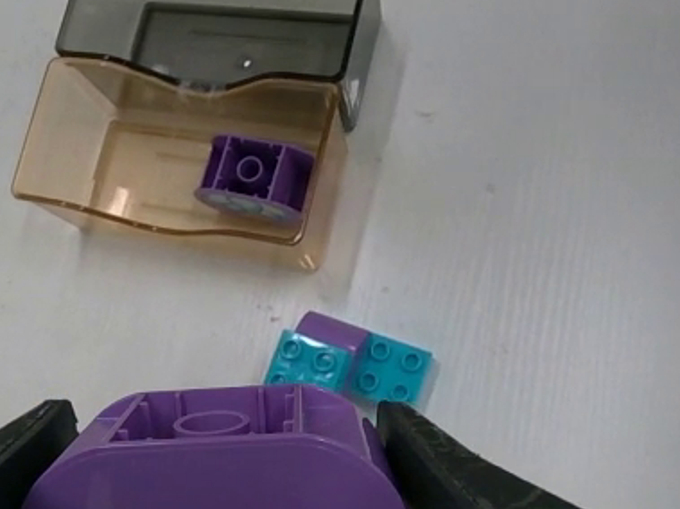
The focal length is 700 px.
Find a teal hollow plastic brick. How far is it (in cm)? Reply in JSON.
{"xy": [302, 361], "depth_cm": 31.7}
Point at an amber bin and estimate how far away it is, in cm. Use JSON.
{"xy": [119, 142], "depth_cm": 42.7}
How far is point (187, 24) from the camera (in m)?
0.43
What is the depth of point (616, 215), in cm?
34.4
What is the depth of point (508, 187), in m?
0.36
